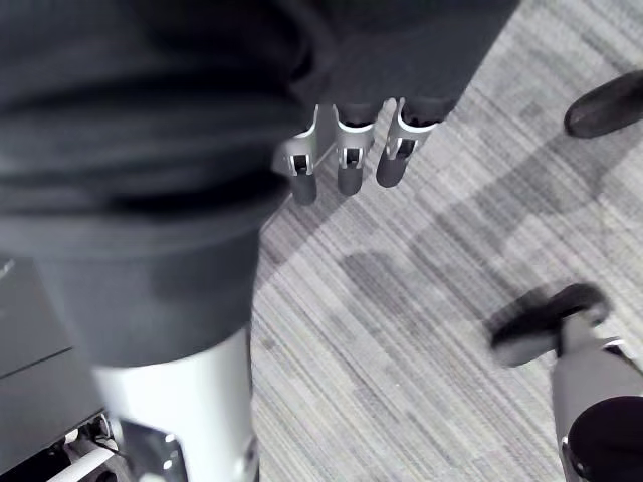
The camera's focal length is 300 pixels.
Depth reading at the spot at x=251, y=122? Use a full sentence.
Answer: In camera coordinates, the spot at x=251, y=122 has a depth of 4.5 cm.
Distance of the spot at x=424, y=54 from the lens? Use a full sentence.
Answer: The estimated depth of the spot at x=424, y=54 from the camera is 6.9 cm.
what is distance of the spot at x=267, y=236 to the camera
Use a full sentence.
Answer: The picture puts the spot at x=267, y=236 at a depth of 75.8 cm.
